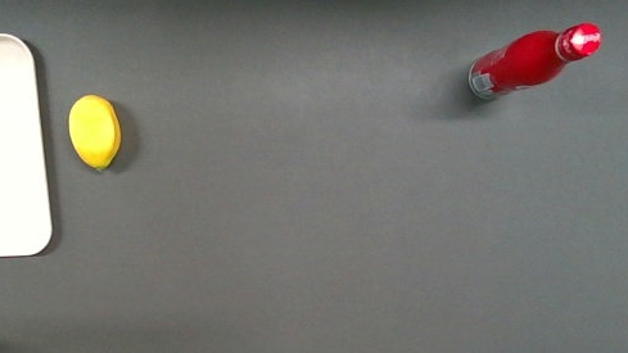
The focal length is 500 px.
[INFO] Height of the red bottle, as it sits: 19.3 cm.
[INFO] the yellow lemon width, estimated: 5.7 cm.
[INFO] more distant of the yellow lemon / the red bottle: The yellow lemon.
